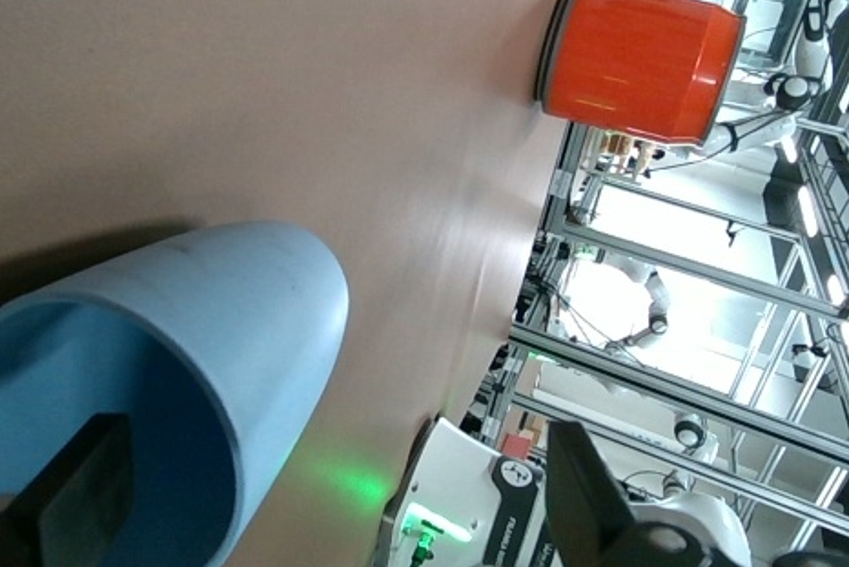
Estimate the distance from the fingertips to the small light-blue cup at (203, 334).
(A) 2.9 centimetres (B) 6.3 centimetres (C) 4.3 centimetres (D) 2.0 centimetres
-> C
